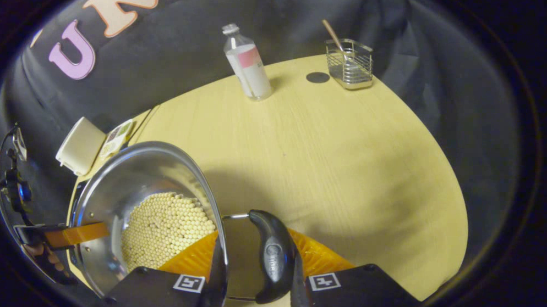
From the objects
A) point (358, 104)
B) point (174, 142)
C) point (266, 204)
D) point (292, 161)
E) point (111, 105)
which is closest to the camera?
point (266, 204)

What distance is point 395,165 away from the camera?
0.209 meters

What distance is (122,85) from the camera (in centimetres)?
38.3

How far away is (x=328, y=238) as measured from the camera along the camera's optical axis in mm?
178

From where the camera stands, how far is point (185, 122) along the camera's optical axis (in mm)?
388

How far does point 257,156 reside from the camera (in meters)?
0.275

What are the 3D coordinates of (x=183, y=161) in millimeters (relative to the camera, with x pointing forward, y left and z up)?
(142, 80, -8)

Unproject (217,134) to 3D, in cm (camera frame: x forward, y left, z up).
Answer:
(33.0, 11.0, 4.2)

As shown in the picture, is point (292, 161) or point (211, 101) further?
point (211, 101)

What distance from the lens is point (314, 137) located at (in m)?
0.271

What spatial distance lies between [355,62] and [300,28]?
0.218m

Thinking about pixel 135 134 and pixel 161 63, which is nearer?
pixel 161 63

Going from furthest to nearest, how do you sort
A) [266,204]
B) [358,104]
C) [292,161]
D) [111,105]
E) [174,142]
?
[111,105] → [174,142] → [358,104] → [292,161] → [266,204]

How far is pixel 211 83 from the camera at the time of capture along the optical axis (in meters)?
0.486

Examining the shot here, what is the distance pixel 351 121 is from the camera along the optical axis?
0.274 meters

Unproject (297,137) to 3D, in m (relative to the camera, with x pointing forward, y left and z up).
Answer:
(0.280, -0.039, 0.030)

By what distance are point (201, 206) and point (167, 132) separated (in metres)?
0.301

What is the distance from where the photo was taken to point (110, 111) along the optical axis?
0.429 m

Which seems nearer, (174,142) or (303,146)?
(303,146)

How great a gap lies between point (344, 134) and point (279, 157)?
4.35 inches

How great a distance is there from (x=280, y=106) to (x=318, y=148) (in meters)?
0.135

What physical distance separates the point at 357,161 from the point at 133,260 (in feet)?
1.180

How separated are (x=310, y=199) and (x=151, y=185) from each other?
0.220 m
